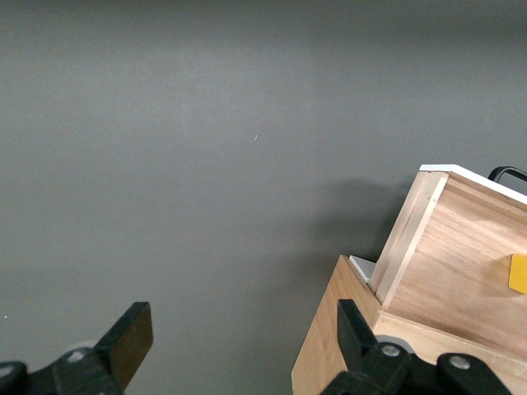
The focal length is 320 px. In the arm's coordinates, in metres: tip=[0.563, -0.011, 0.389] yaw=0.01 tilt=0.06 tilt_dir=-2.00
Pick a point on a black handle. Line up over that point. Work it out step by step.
Black handle: pixel (498, 172)
Going straight down, the gripper lands at: (266, 204)
Offset right in the picture ≈ 0.299 m
Offset up in the picture ≈ 0.059 m
Picture right, in the arm's axes = (cos(yaw), sin(yaw)) = (cos(0.01), sin(0.01)) = (1.000, 0.010)
Picture up, in the arm's axes = (-sin(yaw), cos(yaw)) = (-0.010, 1.000)
Move = offset right × picture right + offset up × picture up = 0.299 × (1.000, 0.010) + 0.059 × (-0.010, 1.000) = (0.298, 0.062) m
Target = tip + move = (0.563, -0.011) + (0.298, 0.062) = (0.861, 0.051) m
Length of the move = √(0.298² + 0.062²) = 0.304 m
Lined up before moving (within 0.02 m)? 0.304 ≥ 0.02, so no
